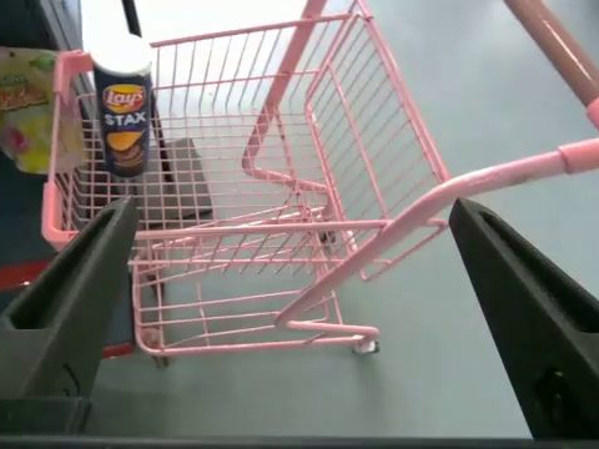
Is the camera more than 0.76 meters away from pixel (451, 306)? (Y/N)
Y
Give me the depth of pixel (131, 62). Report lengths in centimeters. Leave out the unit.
45.0
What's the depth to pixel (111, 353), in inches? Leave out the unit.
38.2
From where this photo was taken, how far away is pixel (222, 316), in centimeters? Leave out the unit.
112.9
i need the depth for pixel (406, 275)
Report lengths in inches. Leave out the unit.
51.1
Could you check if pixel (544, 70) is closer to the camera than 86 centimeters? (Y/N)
N
